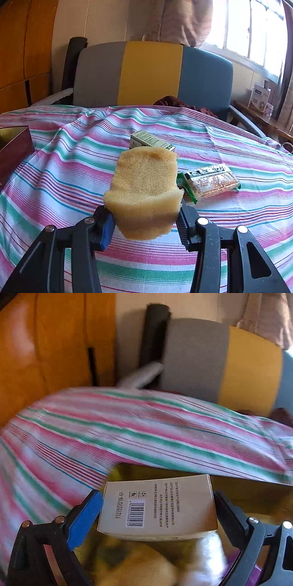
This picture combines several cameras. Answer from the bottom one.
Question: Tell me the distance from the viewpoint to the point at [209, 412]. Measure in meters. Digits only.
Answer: 0.314

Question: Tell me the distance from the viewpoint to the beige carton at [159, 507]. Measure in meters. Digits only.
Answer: 0.093

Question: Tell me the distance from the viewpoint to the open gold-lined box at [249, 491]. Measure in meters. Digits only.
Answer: 0.134

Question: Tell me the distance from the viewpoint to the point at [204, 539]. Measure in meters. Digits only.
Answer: 0.099

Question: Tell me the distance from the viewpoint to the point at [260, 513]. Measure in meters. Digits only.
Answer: 0.129

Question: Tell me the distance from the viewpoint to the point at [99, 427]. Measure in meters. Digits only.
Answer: 0.286

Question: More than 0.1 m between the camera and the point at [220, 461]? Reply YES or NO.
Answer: YES

